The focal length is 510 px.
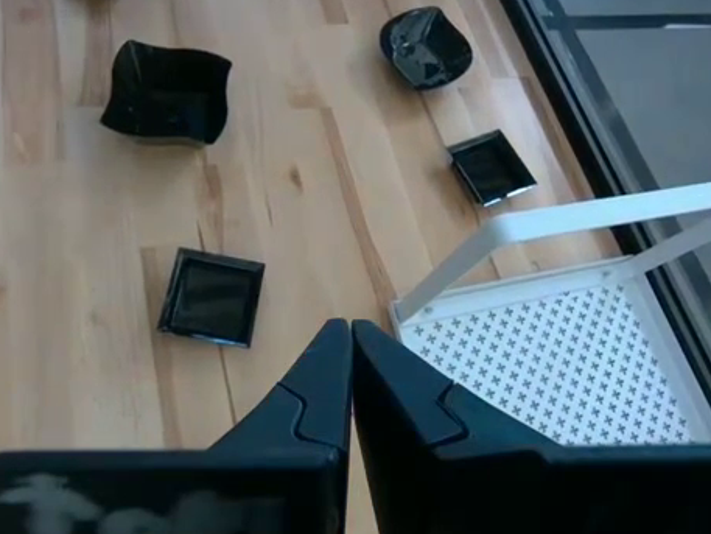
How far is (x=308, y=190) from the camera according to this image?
1.335ft

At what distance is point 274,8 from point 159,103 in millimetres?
170

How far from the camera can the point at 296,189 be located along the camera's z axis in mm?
405

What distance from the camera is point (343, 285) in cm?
38.4

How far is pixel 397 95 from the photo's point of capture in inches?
18.48

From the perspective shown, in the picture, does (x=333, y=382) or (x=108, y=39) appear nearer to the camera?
(x=333, y=382)

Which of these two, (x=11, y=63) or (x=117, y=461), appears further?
(x=11, y=63)

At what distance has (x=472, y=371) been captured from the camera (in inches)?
15.10

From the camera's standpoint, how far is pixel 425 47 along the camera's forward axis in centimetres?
47.7

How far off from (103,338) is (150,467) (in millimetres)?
330

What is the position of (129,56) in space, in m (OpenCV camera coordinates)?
(-0.173, -0.161, 0.372)

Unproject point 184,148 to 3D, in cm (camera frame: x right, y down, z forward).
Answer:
(-13.6, -9.4, 39.1)

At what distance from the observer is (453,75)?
1.543ft

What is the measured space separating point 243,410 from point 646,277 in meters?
0.353

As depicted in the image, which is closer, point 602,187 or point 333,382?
point 333,382

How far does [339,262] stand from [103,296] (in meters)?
0.171

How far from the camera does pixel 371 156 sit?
436 millimetres

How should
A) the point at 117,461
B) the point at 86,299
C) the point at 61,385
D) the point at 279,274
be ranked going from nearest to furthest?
the point at 117,461
the point at 61,385
the point at 86,299
the point at 279,274

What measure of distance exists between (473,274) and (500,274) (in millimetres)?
24

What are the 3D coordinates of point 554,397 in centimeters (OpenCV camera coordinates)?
(14.8, 9.7, 39.2)

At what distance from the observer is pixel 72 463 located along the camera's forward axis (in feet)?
0.110

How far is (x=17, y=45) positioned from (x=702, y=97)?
2.281 m

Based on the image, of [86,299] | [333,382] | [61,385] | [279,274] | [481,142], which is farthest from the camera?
[481,142]
